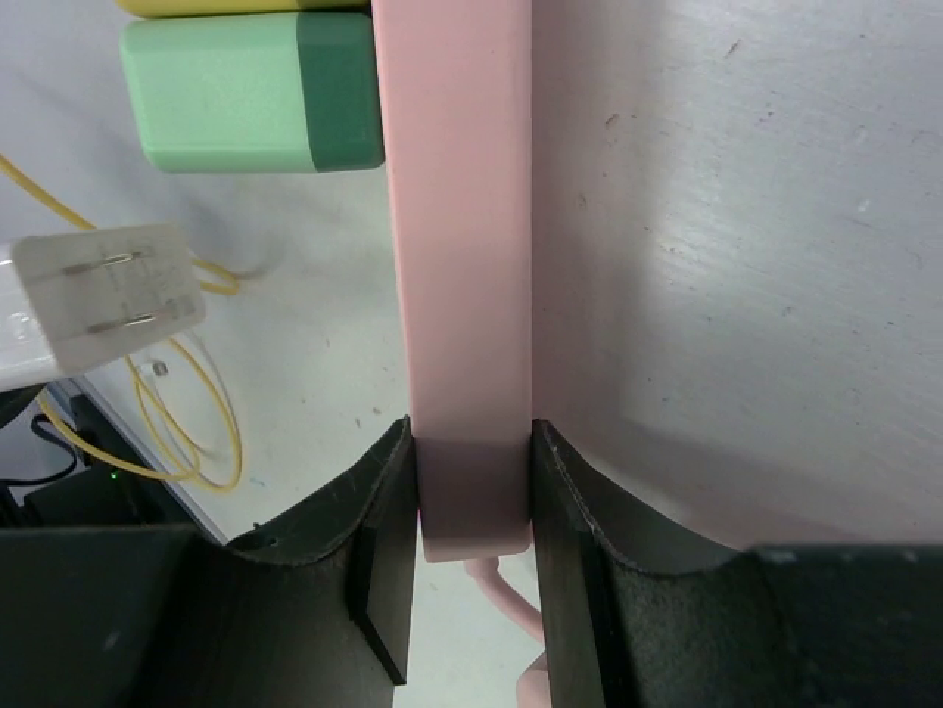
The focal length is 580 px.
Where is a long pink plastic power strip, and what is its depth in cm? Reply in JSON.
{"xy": [453, 58], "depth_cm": 10.0}
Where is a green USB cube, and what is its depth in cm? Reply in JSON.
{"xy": [270, 92], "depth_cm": 10.7}
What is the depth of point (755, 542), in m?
0.034
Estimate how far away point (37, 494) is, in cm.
38.9
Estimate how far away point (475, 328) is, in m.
0.117
